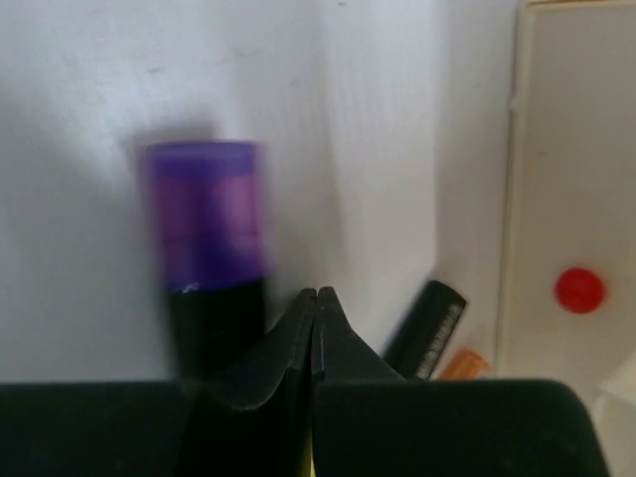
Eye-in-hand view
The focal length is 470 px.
what is distance of point (x=505, y=21) to the camera
(Unit: cm) Return JSON. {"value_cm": 16.8}
Seen from the camera, which is farther off, point (x=481, y=87) or point (x=503, y=171)? Return JSON. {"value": "point (x=503, y=171)"}
Work out how far point (x=211, y=25) is from the camera's viewpoint. (Unit: cm) Return JSON. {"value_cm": 10.6}
